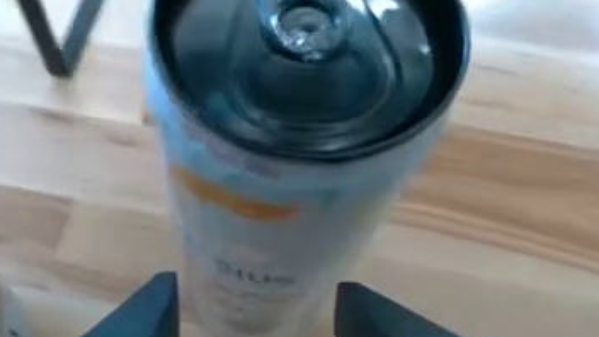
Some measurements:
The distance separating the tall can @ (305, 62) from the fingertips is 5 cm.
